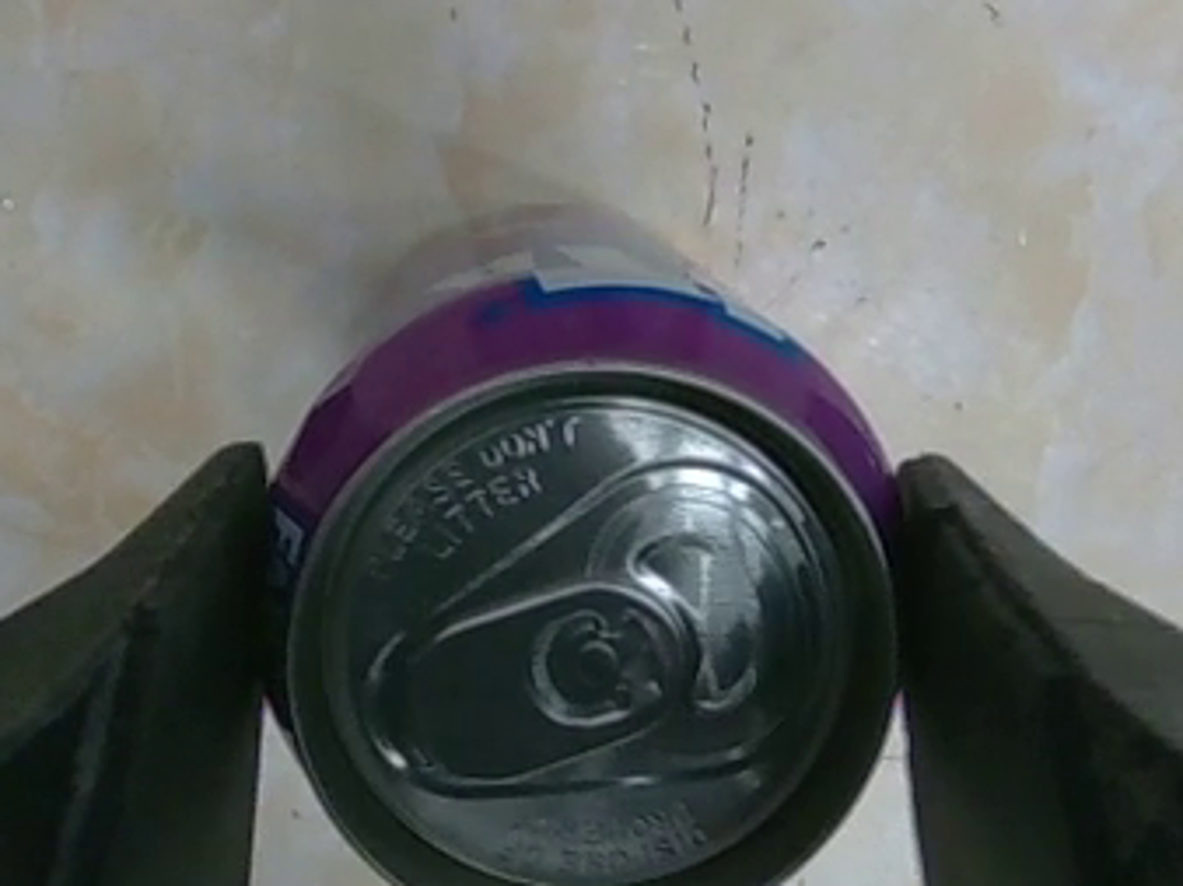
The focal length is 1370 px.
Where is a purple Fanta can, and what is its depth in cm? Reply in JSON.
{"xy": [586, 509], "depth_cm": 11.7}
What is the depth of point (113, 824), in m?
0.090
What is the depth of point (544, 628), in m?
0.118
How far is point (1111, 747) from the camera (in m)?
0.079
